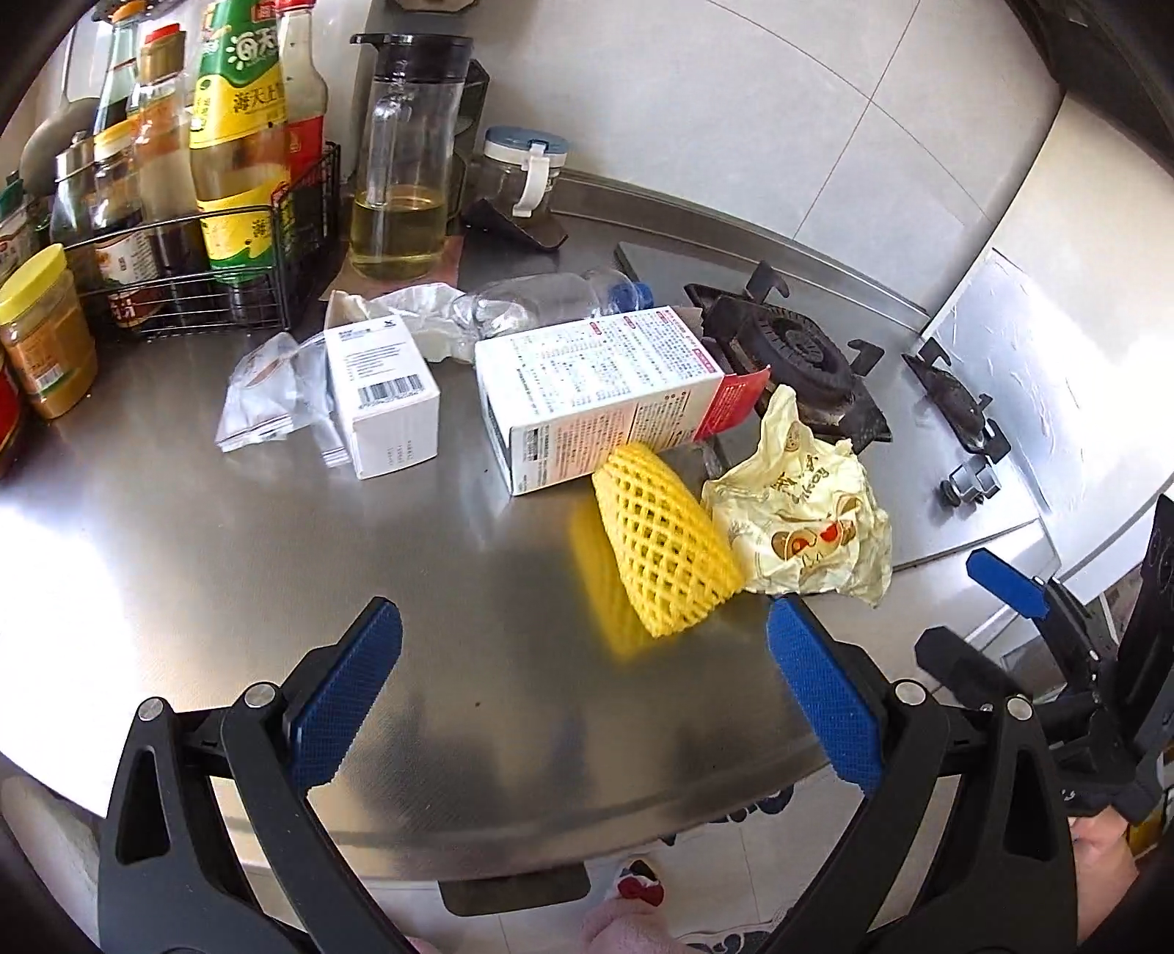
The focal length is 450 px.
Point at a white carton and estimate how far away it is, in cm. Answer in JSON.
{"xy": [569, 392], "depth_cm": 19.1}
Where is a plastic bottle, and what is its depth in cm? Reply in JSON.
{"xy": [511, 306], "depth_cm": 22.4}
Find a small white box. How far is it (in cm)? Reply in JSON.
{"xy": [385, 389], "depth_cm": 18.7}
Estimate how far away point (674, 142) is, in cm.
43.8
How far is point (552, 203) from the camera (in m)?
0.469
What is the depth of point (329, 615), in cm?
16.3
